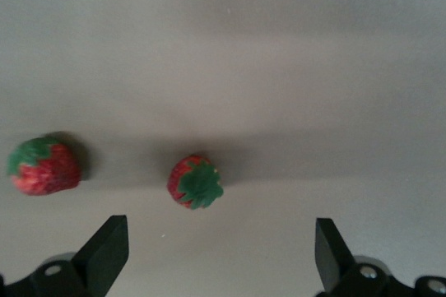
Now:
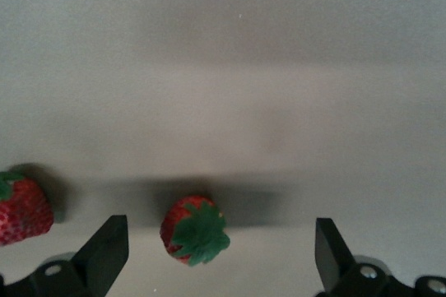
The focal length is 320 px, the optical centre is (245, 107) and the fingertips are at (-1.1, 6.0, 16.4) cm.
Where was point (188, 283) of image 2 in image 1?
[190, 227]
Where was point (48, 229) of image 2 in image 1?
[78, 184]
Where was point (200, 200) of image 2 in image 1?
[199, 159]
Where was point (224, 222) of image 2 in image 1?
[218, 176]
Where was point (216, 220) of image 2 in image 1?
[211, 174]
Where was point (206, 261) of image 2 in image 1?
[205, 205]
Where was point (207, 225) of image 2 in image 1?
[205, 178]
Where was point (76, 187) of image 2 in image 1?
[99, 150]
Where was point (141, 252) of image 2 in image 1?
[152, 200]
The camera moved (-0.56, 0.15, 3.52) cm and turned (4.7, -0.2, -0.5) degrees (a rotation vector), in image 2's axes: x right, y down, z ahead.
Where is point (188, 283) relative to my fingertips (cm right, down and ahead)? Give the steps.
Match in image 1: (190, 227)
Lens distortion: small
Corrected for the turn = (190, 227) rotated by (-4.7, 0.2, 0.5) degrees = (188, 257)
Shift in y = 257 - 283 = -26 px
Pixels from centre = 257 - 107 = 150 px
Depth = (focal length * move down - pixels from centre * move ahead) / shift = (320 * 0.15 - 150 * 3.52) / (-26) = (48 - 528) / (-26) = -480 / (-26) = 18.5 cm
Right of the camera ≈ -3.4 cm
Down from the camera ≈ 10.3 cm
From the fingertips = (right, down, depth) - fingertips = (-3.4, 10.3, 18.5) - (-1.1, 6.0, 16.4) = (-2.3, 4.3, 2.1) cm
Between the fingers? no
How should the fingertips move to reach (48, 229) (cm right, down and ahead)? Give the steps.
Match in image 1: (78, 184)
Lens distortion: small
Corrected for the turn = (78, 184) rotated by (-4.7, 0.2, 0.5) degrees = (75, 211)
Shift in x = 75 - 48 = 27 px
Pixels from centre = 75 - 245 = -170 px
Depth = (focal length * move right - pixels from centre * move ahead) / shift = (320 * (-0.56) - (-170) * 3.52) / 27 = (-179.2 - (-598.4)) / 27 = 419.2 / 27 = 15.5 cm
Right of the camera ≈ -9.7 cm
Down from the camera ≈ 6.0 cm
From the fingertips = (right, down, depth) - fingertips = (-9.7, 6.0, 15.5) - (-1.1, 6.0, 16.4) = (-8.6, 0.0, -0.9) cm
Between the fingers? no
